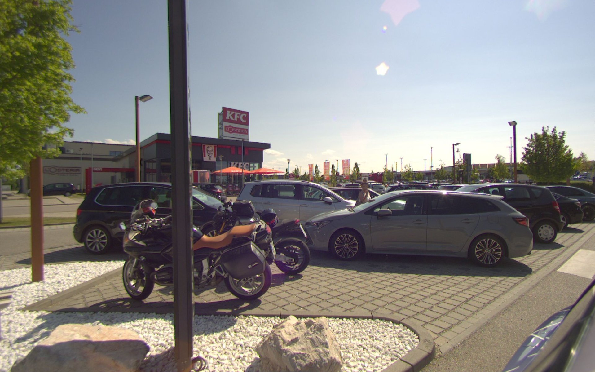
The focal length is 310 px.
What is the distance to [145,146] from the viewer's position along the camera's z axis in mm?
36718

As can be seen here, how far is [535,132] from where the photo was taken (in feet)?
73.6

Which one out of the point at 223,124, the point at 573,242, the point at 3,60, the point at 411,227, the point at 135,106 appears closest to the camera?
the point at 3,60

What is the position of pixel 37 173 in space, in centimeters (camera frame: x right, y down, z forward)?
(-381, -13, 459)

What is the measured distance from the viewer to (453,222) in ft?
19.6

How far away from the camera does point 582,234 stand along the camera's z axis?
948 cm

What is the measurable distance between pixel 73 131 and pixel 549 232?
1074 centimetres

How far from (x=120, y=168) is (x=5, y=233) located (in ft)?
109

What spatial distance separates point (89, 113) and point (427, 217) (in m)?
5.71

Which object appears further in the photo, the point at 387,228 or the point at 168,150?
the point at 168,150

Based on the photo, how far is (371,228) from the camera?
6130 mm

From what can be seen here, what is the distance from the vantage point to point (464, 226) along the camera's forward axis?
5.96m

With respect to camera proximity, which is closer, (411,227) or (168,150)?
(411,227)

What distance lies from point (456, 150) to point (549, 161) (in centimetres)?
1725

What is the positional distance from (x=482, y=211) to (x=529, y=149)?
68.8ft

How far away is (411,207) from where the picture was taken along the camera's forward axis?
295 inches

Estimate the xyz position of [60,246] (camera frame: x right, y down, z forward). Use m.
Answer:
(-5.94, 1.57, 7.84)

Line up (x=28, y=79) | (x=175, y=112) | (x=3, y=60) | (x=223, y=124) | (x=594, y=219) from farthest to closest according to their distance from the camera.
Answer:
(x=223, y=124) > (x=594, y=219) > (x=28, y=79) > (x=3, y=60) > (x=175, y=112)

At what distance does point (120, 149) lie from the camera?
2556 inches

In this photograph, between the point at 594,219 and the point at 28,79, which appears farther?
the point at 594,219

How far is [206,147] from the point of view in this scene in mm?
37694

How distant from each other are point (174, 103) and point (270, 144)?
4032 cm

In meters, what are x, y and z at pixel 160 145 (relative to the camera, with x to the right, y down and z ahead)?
(-14.84, -4.01, 34.29)
